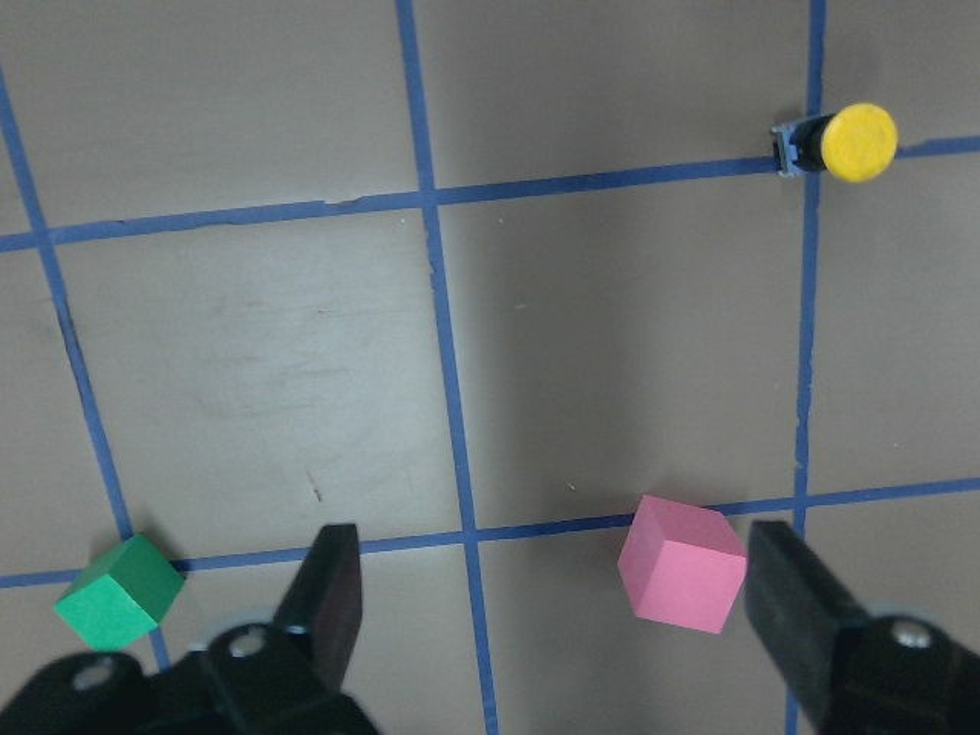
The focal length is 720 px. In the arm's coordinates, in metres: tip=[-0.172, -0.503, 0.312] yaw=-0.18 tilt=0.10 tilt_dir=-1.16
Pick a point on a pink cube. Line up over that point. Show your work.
Pink cube: at (682, 559)
Going straight down, the gripper lands at: (504, 286)
Error right in the image ≈ 0.109 m
Error up in the image ≈ -0.170 m
Image right, in the arm's axes = (cos(yaw), sin(yaw)) = (cos(-0.18), sin(-0.18)) = (0.984, -0.179)
Image up, in the arm's axes = (-sin(yaw), cos(yaw)) = (0.179, 0.984)
Move = error right × image right + error up × image up = 0.109 × (0.984, -0.179) + (-0.170) × (0.179, 0.984) = (0.077, -0.187) m
Goal = tip + move = (-0.172, -0.503) + (0.077, -0.187) = (-0.095, -0.690) m
Distance to move = √(0.077² + (-0.187)²) = 0.202 m
Lined up to begin with (within 0.02 m)? 0.202 ≥ 0.02, so no
